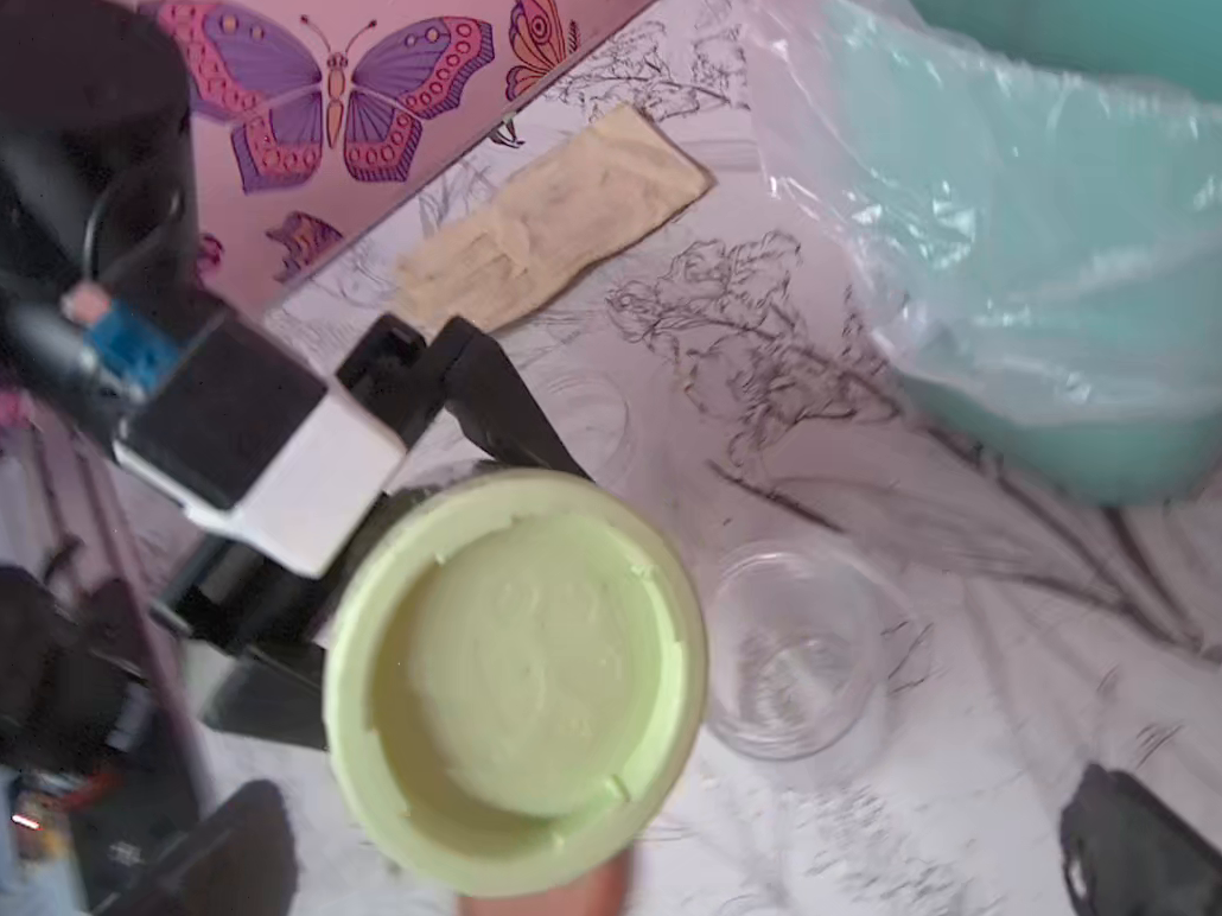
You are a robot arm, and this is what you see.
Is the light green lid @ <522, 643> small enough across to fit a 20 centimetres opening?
Yes

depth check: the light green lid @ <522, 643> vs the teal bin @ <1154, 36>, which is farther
The teal bin

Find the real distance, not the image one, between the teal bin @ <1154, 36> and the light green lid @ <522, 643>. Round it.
About 0.42 metres

